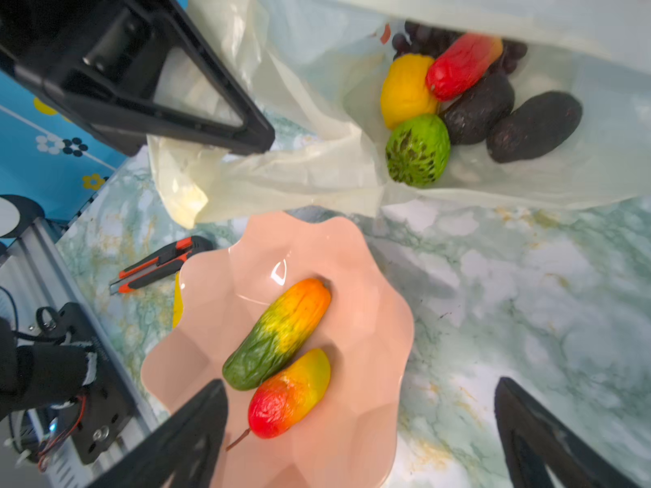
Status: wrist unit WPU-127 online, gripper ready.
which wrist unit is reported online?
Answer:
The wrist unit reported online is WPU-127.
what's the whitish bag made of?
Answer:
It looks like thin, translucent plastic.
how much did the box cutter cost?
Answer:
Can't tell the box cutter's price from a photo.
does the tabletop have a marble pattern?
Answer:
Yes, it has a green and white marble-style pattern.
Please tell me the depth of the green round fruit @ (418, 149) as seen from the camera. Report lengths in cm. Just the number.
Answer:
24.9
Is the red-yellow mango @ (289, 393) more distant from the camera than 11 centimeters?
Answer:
yep
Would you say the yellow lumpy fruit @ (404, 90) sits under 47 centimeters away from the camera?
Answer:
yep
